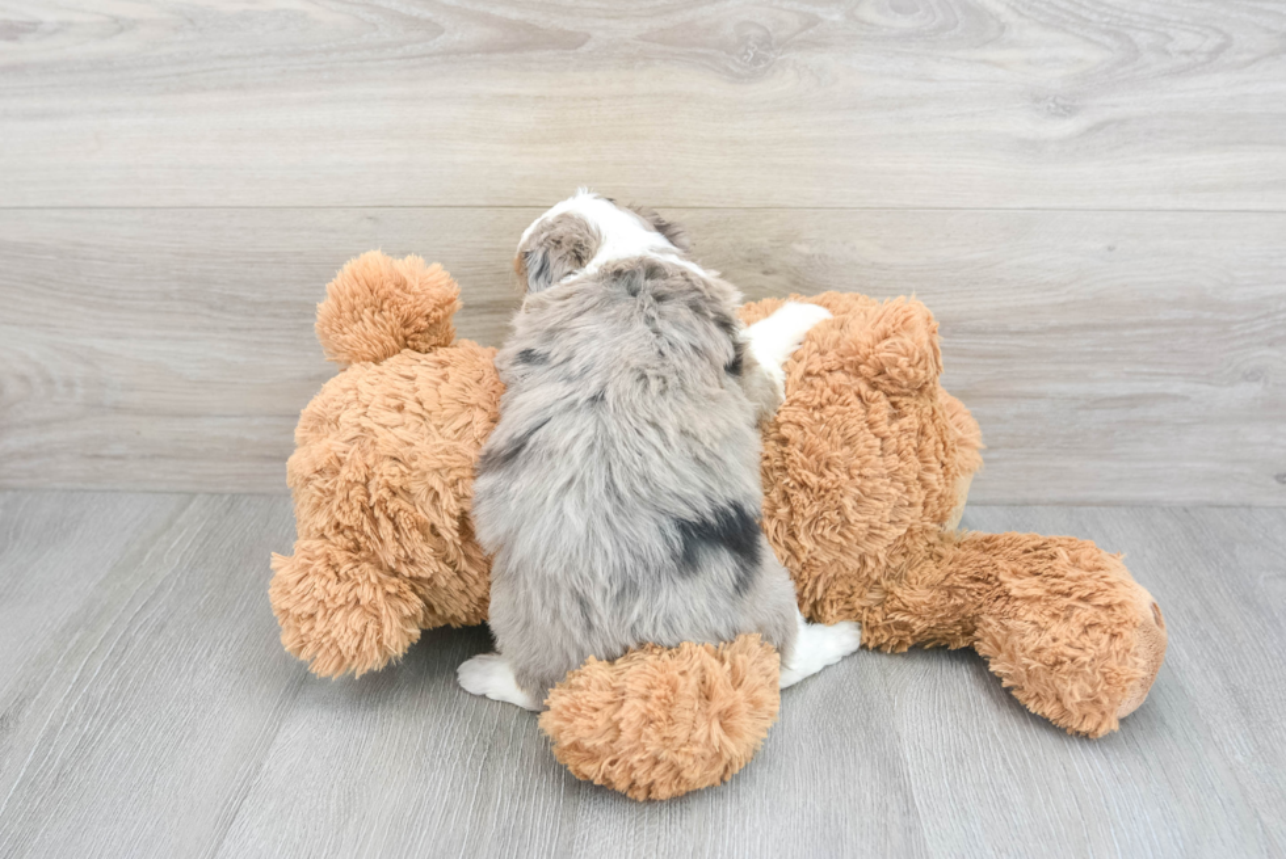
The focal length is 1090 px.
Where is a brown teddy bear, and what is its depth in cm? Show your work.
Location: (820, 521)
Edges: (289, 475), (1155, 606)
Apparent size = √((1155 - 289)² + (606 - 475)²) = 876 px
Real size ≈ 49.8 cm
Depth = focal length × real size / apparent size = 1090 × 49.8 / 876 = 62.0 cm
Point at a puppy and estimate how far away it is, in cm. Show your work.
Location: (631, 458)
Edges: (627, 210), (631, 647)
Apparent size = √((631 - 627)² + (647 - 210)²) = 437 px
Real size ≈ 23.1 cm
Depth = focal length × real size / apparent size = 1090 × 23.1 / 437 = 57.6 cm
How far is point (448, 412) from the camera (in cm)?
62.3
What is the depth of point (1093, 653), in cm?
58.6
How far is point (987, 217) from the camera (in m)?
0.723
